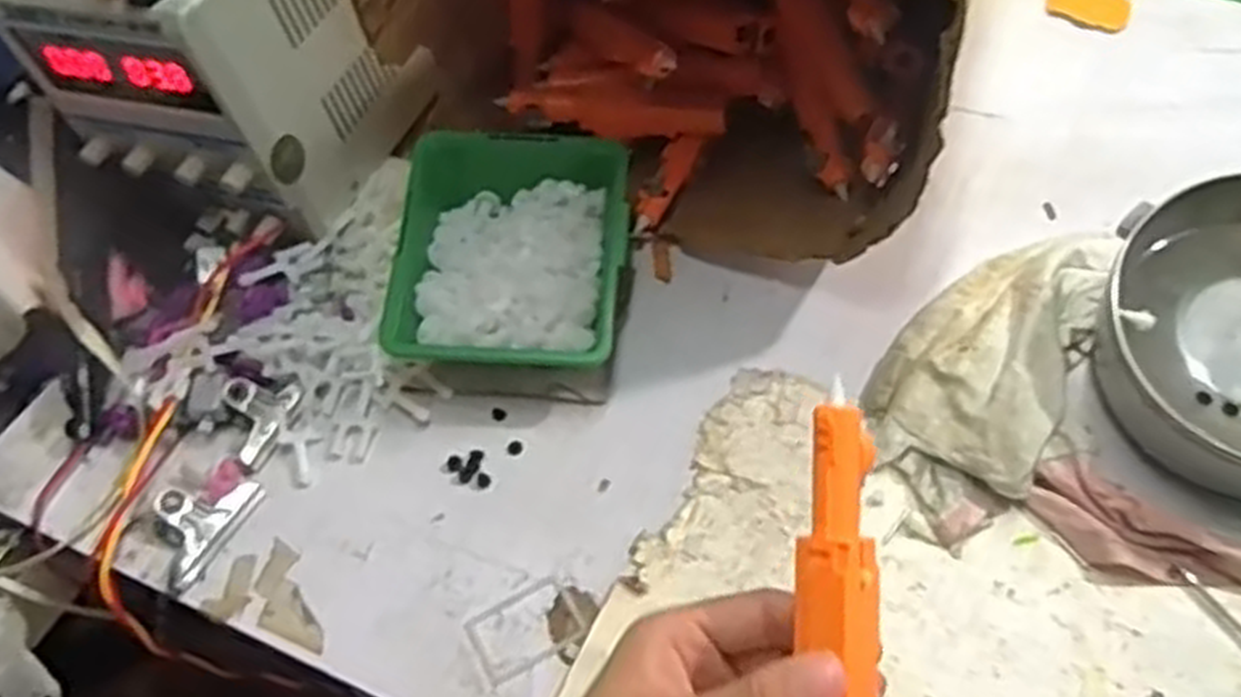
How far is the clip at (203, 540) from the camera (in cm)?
46.4
